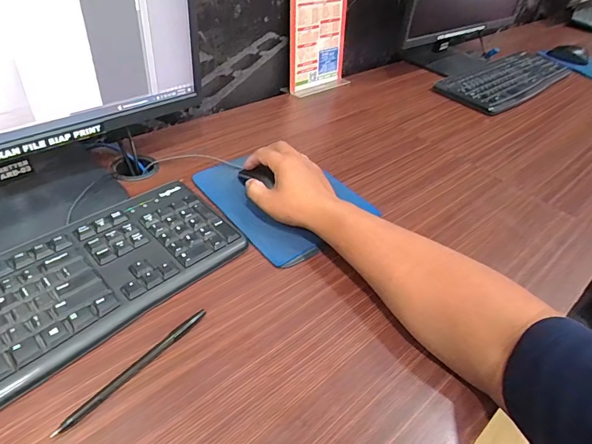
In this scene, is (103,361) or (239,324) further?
(239,324)

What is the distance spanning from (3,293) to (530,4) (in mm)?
1828

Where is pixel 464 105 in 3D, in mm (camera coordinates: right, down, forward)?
(361, -250, 864)

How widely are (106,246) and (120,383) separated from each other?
0.501 ft

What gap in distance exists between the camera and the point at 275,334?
399mm

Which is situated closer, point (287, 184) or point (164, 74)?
point (287, 184)

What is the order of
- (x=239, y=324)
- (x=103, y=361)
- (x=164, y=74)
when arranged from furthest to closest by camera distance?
1. (x=164, y=74)
2. (x=239, y=324)
3. (x=103, y=361)

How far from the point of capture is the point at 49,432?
30.9 cm

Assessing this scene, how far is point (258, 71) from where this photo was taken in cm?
76.6

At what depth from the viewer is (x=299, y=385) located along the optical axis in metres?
0.36

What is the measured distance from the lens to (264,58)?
759 mm

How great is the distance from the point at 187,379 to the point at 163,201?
0.23m

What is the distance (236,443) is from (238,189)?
321mm

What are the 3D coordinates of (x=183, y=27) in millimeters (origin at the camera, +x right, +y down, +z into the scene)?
(-145, -251, 521)

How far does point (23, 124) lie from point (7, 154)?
0.04 metres

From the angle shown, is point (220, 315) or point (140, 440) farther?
point (220, 315)

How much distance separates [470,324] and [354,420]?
13.0 centimetres

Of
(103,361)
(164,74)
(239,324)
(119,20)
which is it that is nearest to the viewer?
(103,361)

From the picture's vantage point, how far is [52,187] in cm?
50.0

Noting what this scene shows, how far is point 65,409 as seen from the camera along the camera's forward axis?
0.32 metres

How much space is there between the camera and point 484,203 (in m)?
0.63

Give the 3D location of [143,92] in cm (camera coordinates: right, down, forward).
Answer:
(-19.6, -16.8, 52.2)

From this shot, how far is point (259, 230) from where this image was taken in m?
0.50
